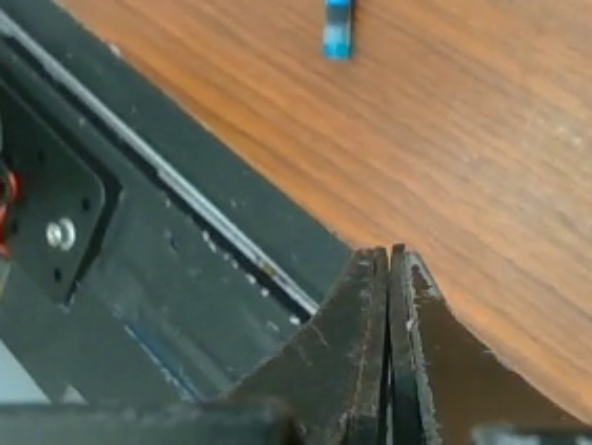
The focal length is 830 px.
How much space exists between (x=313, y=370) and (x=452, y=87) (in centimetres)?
20.0

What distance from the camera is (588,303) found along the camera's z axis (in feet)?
0.818

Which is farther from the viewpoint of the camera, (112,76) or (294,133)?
(112,76)

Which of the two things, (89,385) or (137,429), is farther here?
(89,385)

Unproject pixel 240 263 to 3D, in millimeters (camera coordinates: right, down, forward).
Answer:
(-22, 16, 342)

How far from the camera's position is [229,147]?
0.343 metres

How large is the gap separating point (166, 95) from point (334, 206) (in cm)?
10.2

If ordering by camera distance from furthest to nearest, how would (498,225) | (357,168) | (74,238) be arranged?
(74,238) → (357,168) → (498,225)

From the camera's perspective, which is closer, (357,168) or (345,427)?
(345,427)

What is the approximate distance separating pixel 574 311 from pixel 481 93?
7.7 cm

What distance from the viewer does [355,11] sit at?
0.976 feet

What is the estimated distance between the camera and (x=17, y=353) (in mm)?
438

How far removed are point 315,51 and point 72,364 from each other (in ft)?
0.650

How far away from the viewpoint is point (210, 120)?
34.9 cm

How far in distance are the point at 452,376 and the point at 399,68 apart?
212 mm

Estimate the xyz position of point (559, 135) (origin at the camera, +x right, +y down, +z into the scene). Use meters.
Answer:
(0.083, -0.027, 0.251)

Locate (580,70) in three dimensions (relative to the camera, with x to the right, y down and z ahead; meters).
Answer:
(0.088, -0.047, 0.245)

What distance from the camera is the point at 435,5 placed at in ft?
0.905

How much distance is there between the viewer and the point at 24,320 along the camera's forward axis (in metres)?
0.429

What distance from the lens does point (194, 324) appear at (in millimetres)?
358

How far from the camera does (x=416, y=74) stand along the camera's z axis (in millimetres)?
283

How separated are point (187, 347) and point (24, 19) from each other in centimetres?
19.2

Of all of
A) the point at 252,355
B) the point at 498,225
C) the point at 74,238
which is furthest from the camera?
the point at 74,238
